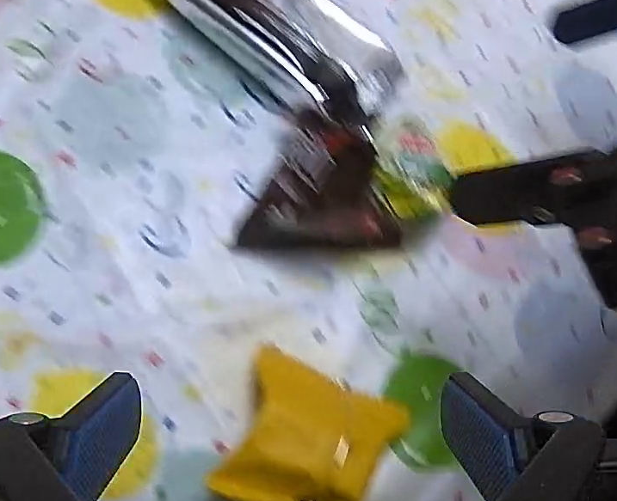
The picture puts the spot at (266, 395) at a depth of 19.5 centimetres.
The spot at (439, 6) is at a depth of 30.2 centimetres.
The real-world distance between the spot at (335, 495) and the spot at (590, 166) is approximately 12.0 centimetres.
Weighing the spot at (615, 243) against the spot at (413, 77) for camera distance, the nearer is the spot at (615, 243).
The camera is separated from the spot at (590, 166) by 14.9 centimetres.
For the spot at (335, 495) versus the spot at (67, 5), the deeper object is the spot at (67, 5).
